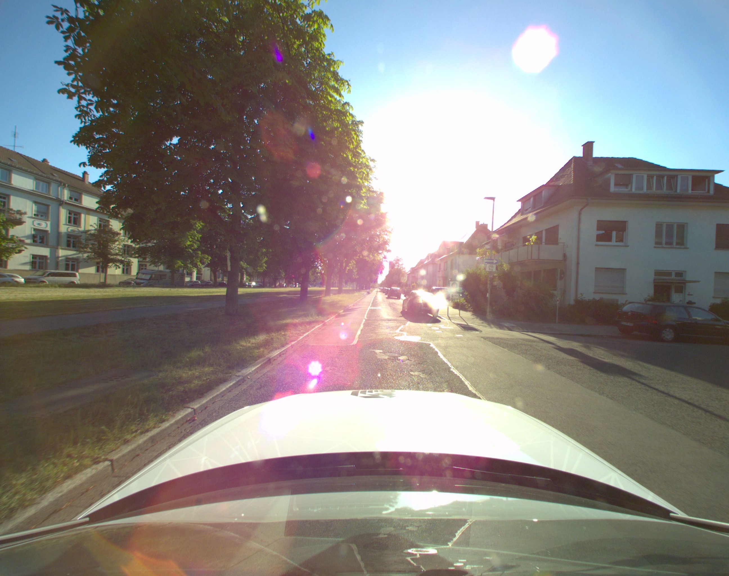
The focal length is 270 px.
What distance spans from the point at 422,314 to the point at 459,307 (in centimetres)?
761

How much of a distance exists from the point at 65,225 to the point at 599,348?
57628mm

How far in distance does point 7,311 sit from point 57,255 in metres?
41.0

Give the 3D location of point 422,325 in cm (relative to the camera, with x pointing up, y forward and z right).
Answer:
(-156, 1089, 212)

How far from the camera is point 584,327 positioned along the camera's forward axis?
1268 centimetres

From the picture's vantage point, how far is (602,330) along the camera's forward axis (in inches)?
473

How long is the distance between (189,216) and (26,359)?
3923 mm

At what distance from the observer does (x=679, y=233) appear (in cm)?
1615

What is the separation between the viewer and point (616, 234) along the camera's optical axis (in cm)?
1597

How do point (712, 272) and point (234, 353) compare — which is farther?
point (712, 272)

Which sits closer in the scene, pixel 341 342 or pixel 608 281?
pixel 341 342

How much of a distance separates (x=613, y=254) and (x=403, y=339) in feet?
51.6

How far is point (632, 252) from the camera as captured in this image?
15847 millimetres

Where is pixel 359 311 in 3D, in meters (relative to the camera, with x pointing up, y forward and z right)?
(-1.61, 17.79, -0.67)

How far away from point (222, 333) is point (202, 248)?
140 ft

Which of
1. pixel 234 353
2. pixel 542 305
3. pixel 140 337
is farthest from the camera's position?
pixel 542 305

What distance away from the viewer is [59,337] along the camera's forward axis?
18.9ft

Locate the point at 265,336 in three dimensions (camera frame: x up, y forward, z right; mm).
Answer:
(-1373, 7548, -2873)

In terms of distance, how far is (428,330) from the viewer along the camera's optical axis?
9.79m

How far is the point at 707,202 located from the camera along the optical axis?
15.2 metres

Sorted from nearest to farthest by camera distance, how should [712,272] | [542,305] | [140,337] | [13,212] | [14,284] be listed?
[140,337] → [542,305] → [712,272] → [14,284] → [13,212]

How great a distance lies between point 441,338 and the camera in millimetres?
8273

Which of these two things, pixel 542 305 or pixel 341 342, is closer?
pixel 341 342
